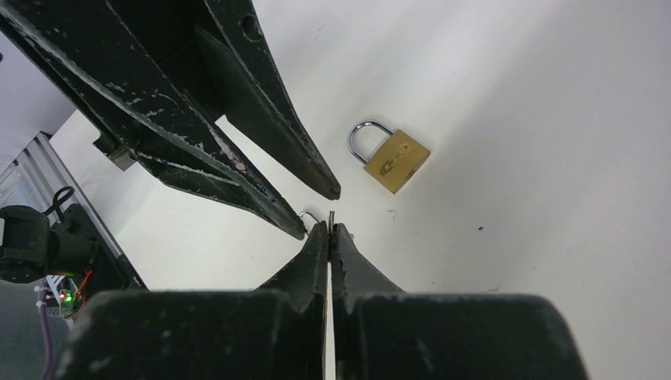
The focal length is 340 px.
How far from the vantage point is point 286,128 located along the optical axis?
0.478 feet

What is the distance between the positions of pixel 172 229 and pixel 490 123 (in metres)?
0.458

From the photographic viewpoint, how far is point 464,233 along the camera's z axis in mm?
382

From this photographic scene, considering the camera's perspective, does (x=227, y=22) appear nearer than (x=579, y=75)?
Yes

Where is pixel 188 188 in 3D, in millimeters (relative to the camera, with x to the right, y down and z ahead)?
(-70, -2, 165)

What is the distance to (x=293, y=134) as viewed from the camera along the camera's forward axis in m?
0.147

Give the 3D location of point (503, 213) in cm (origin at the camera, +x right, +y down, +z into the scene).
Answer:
(18.7, 2.4, 37.5)

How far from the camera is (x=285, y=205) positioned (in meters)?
0.146

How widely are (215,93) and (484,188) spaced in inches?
12.66

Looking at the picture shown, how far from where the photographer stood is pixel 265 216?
0.158 meters

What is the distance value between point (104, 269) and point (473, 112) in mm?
565

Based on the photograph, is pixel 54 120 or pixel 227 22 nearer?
pixel 227 22

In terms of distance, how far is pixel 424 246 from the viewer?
0.391 metres

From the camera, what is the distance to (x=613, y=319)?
12.63 inches

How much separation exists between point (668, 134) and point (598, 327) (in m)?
0.210

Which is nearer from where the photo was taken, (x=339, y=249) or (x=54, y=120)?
(x=339, y=249)

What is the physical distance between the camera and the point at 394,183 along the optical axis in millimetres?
412

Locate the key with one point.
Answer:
[330, 215]
